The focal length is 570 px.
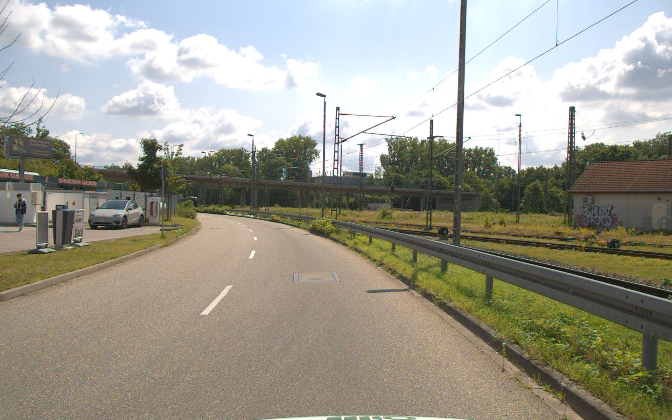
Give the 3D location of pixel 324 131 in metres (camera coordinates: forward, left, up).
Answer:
(46.01, 1.35, 5.82)

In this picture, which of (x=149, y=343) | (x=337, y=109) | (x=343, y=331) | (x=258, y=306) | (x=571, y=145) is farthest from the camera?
(x=571, y=145)

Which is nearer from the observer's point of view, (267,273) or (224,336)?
(224,336)

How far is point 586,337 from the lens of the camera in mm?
5895

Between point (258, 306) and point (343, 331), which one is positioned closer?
point (343, 331)

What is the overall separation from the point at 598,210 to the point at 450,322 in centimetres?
5033

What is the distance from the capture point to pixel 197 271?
1371 centimetres

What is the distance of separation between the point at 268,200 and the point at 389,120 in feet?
107

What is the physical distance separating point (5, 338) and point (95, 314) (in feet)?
5.20

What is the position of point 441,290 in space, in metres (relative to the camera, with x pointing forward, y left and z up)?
(9.41, -1.66, -1.33)

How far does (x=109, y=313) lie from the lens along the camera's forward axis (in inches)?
324

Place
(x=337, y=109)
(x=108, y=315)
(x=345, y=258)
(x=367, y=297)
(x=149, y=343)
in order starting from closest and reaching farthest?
(x=149, y=343), (x=108, y=315), (x=367, y=297), (x=345, y=258), (x=337, y=109)

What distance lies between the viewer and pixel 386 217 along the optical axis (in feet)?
236

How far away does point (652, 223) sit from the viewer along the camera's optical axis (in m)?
49.1

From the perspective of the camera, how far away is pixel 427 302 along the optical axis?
365 inches

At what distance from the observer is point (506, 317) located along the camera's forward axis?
6.69 metres

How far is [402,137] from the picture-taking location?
121 feet

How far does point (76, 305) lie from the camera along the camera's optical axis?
9.01 meters

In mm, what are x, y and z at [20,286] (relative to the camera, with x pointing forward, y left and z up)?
(10176, 5787, -1373)

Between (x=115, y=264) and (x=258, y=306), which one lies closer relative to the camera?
(x=258, y=306)

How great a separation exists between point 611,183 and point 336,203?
30350 mm

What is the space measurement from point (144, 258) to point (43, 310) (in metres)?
8.85

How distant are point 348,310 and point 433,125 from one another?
128 ft
